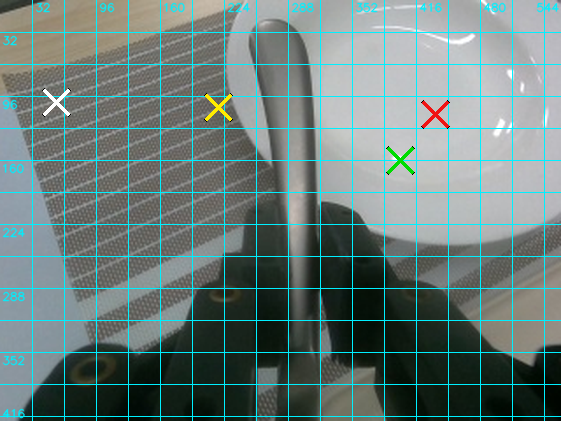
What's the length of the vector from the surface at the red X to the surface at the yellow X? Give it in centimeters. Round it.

13

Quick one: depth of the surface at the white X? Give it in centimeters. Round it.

23

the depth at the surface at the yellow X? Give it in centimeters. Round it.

23

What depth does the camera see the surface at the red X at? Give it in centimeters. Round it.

24

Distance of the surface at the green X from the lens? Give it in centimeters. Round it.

22

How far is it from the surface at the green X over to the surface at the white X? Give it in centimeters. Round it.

21

